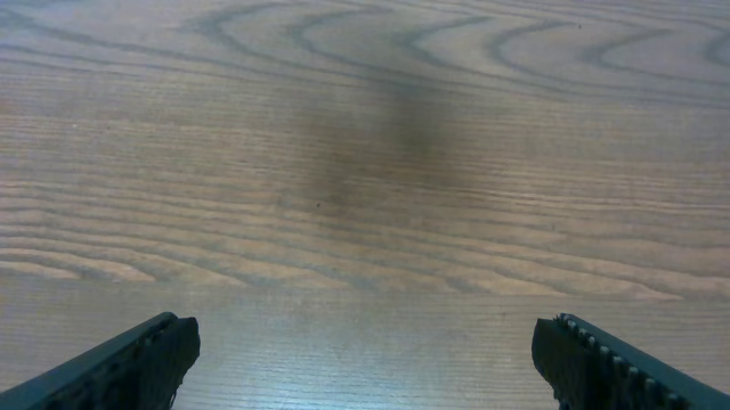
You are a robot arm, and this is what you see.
The camera is separated from the spot at <594, 109> by 368mm.
The distance between the lens and the spot at <570, 51> is 385mm.
The distance from the camera to the spot at <118, 105> is 340mm.
From the spot at <570, 51> to the spot at <241, 117> it is 343mm.
The distance separating the spot at <505, 338> and the spot at <594, 109> is roughly 244mm.
As far as I can tell, the spot at <134, 306> is 294mm from the camera.
The estimated depth of the spot at <257, 213> from the camera is 320mm.
